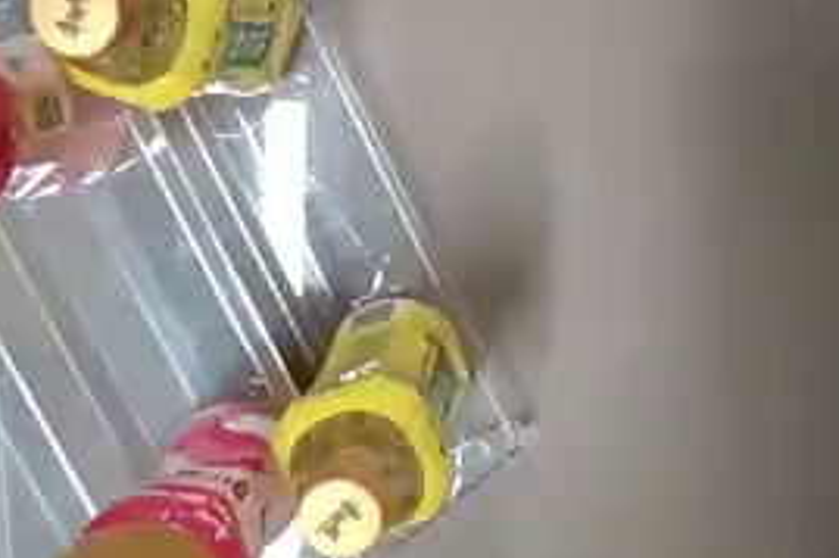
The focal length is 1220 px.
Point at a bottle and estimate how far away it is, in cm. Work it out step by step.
Position in the image: (363, 447)
Edge pixels: (311, 388), (453, 479)
Size in the image = sqrt((453 - 311)**2 + (479 - 388)**2) = 169 px
Physical size ~ 6.4 cm
Depth = focal length * physical size / size in the image = 1220 * 6.4 / 169 = 46.2 cm
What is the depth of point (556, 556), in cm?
64.7
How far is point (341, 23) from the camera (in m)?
0.598
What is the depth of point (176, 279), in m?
0.620
